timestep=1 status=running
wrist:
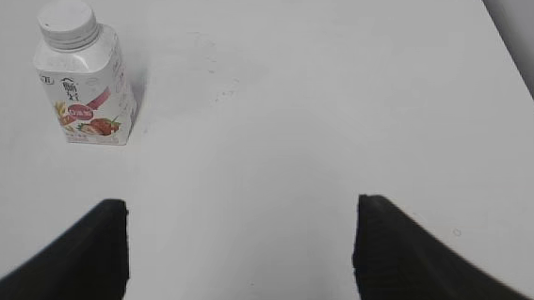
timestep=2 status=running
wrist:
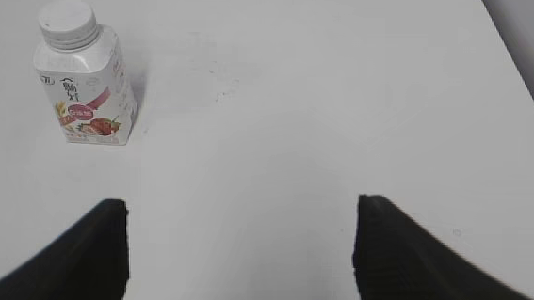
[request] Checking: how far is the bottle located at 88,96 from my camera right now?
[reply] about 363 millimetres
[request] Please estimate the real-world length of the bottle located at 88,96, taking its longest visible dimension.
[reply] about 126 millimetres
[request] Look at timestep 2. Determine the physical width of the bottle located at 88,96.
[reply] about 63 millimetres
